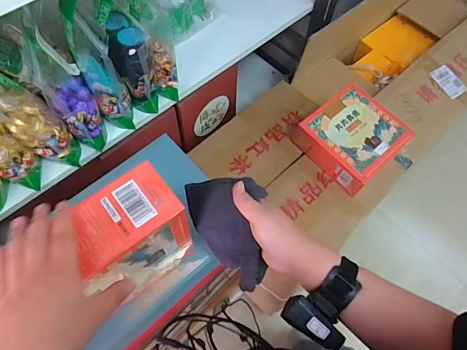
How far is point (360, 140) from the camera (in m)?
0.869
